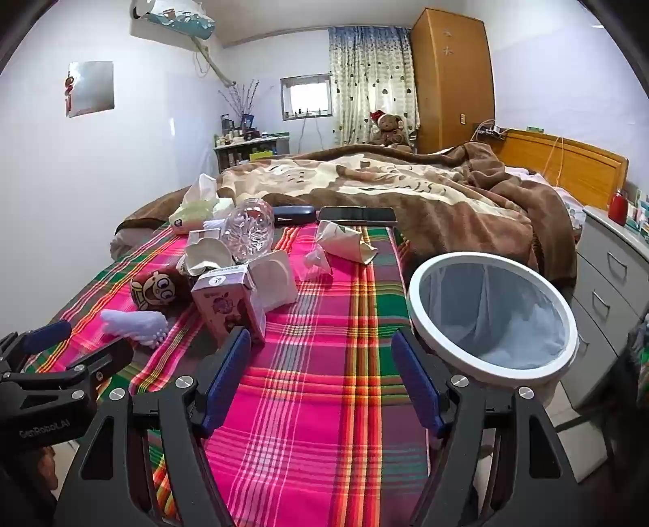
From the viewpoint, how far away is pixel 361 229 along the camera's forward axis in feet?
1.477

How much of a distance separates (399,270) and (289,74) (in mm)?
2862

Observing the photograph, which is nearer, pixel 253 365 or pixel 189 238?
pixel 253 365

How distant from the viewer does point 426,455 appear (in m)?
0.124

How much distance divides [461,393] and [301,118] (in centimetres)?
293.4

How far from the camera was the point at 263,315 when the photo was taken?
0.812 feet

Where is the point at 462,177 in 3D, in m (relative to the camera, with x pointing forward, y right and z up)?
(1.139, 0.792, 0.504)

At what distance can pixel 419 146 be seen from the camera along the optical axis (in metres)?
2.262

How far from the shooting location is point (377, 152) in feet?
4.928

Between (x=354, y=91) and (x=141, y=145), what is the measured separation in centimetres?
209.2

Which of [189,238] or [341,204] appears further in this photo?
[341,204]

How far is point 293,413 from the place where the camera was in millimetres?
165

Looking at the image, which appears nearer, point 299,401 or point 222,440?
point 222,440

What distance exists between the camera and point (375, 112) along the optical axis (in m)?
2.232

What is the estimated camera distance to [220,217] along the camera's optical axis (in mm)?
502

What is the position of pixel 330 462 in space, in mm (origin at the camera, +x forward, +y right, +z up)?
(129, 8, -128)

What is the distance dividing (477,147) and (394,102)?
1340 mm

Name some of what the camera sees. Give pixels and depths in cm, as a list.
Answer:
- white bin (493,316): 33.5 cm
